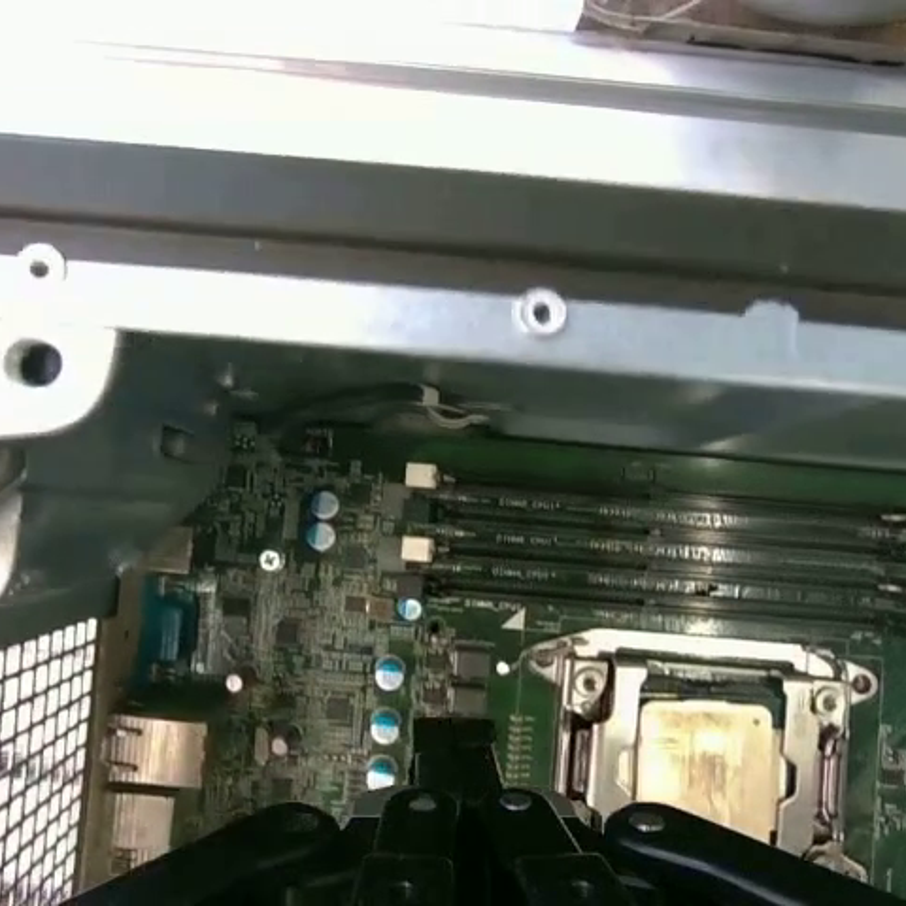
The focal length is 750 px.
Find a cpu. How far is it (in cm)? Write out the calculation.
Location: (708, 754)
Opposite edges: (636, 761), (779, 775)
Size in the image = √((779 − 636)² + (775 − 761)²) = 144 px
Actual size ≈ 4.1 cm
Depth = focal length × actual size / size in the image = 750 × 4.1 / 144 = 21.4 cm
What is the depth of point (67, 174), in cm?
7.4
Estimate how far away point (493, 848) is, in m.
0.103
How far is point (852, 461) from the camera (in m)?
0.216
